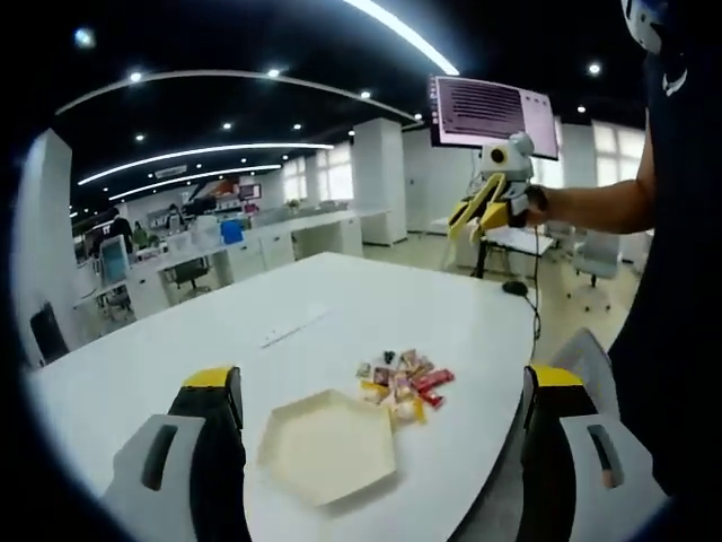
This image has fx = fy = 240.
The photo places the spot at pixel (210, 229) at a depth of 2031 mm.
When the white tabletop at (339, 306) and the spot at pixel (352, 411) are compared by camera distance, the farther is the white tabletop at (339, 306).
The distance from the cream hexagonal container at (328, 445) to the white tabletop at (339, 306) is 508 mm.
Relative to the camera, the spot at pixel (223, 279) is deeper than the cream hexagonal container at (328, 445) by 2086 mm.
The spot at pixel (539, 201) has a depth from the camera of 294 mm.
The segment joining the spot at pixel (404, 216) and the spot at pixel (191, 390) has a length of 4999 mm.
